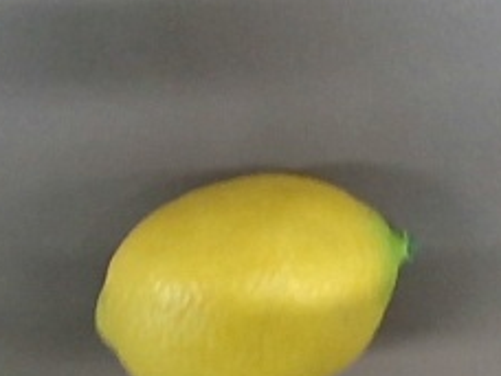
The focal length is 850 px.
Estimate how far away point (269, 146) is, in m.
0.271
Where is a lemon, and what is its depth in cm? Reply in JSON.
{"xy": [249, 289], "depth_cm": 22.3}
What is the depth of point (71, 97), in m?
0.270
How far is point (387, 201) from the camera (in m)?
0.273
